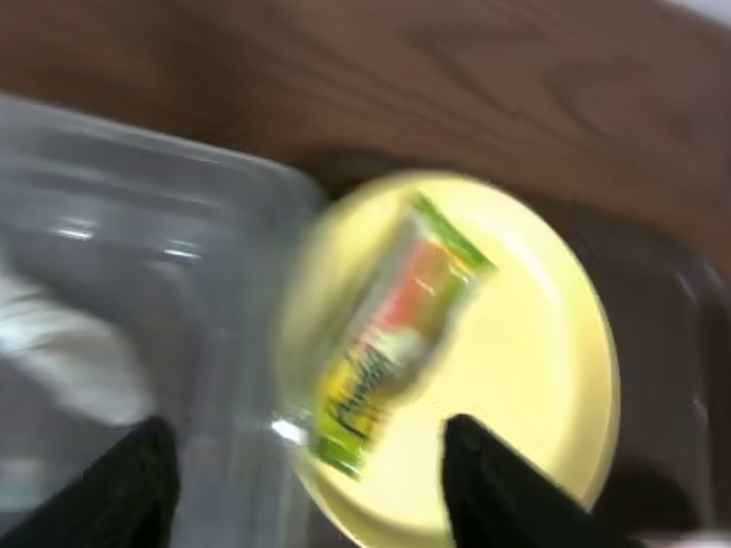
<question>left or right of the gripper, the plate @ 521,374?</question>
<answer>Right!</answer>
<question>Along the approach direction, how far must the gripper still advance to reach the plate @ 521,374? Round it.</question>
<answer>Close to 0.16 metres.</answer>
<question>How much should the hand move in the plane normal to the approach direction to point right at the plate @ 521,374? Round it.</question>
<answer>Move 0.11 metres right and 0.11 metres down.</answer>
